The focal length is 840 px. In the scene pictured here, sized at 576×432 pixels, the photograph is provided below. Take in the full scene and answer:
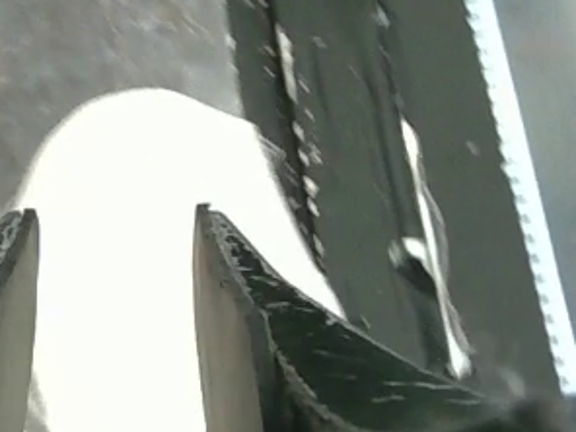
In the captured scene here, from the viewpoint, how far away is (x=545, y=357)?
49.1 centimetres

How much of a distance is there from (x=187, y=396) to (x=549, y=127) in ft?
1.140

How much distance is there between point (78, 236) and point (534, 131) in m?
0.349

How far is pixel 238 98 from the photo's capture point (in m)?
0.486

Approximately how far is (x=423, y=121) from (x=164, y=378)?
0.309m

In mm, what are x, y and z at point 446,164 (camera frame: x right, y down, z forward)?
(86, -30, 497)

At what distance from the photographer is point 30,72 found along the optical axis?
467 mm

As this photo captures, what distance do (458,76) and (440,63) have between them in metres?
0.012

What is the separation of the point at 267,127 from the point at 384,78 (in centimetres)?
7.4

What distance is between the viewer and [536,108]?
0.513m

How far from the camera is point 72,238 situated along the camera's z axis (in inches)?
8.88

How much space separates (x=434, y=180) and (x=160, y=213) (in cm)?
28.7

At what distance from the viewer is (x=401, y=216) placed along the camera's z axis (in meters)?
0.490

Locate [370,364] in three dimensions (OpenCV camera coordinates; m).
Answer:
(0.007, 0.014, 0.085)

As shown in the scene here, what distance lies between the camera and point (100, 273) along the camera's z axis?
0.740ft

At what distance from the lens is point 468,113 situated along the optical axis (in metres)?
0.503

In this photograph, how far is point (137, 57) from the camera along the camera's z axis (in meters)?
0.479

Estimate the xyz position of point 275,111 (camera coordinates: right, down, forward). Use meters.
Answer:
(-0.009, -0.061, 0.490)

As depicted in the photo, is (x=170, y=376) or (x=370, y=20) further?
(x=370, y=20)
